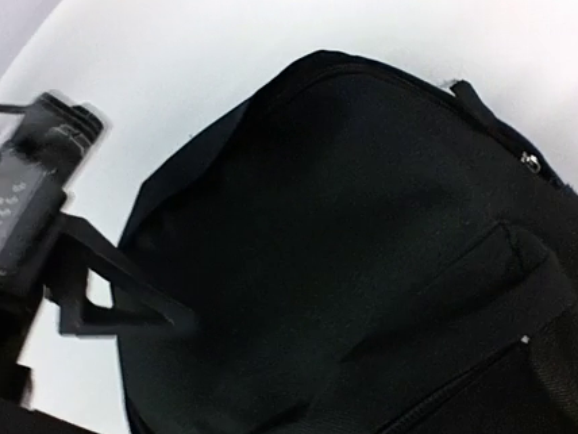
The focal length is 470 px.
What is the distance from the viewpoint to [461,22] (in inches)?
12.91

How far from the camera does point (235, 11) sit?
40.9 centimetres

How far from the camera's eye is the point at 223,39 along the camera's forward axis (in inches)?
15.95

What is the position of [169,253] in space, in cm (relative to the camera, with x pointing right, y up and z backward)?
(-7.7, -2.3, -29.2)

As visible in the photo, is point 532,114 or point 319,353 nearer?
point 319,353

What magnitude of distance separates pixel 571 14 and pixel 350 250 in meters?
0.276

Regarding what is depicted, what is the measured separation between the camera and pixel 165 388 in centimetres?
25.6

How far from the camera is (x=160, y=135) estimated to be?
0.406m

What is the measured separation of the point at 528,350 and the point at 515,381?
0.036 feet

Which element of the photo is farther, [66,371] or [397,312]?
[66,371]

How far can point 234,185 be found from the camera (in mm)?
283

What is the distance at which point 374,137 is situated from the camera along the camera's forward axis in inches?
8.87

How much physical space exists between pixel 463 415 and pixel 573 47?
297mm

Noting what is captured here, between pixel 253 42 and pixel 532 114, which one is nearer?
pixel 532 114

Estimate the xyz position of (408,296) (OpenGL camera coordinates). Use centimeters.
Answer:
(4.8, -3.2, -18.0)

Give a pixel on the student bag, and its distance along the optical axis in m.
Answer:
[420,279], 0.179 m

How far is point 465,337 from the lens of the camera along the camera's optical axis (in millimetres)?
141

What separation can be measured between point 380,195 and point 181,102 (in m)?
0.255
